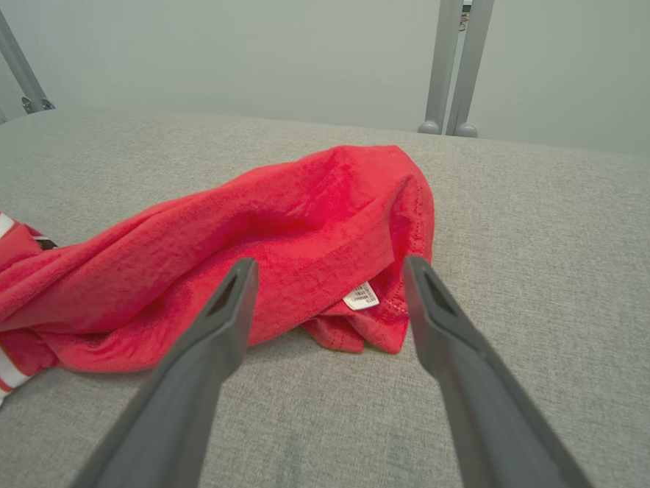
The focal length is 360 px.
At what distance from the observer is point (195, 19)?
27.13 inches

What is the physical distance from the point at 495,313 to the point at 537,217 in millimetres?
107

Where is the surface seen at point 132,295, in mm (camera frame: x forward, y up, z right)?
(182, -26, -98)

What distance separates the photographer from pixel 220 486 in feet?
0.536

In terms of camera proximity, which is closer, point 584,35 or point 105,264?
point 105,264

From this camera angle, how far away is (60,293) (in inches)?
6.69

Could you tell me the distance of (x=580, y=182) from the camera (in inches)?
12.49

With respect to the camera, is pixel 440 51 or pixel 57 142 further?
pixel 440 51

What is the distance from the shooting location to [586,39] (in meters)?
0.547

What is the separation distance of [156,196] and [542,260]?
1.011 feet

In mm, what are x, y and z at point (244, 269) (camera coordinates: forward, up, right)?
(101, -7, -22)

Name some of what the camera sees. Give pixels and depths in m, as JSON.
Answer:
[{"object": "red hem", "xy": [360, 322], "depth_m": 0.189}]

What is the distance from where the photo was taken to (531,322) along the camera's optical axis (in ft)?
0.691

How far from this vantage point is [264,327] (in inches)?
7.22

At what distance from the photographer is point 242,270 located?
0.328 feet

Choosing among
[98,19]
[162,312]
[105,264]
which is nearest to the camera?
[105,264]

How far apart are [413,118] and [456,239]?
20.21 inches

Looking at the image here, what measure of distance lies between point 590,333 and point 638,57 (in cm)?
58.3
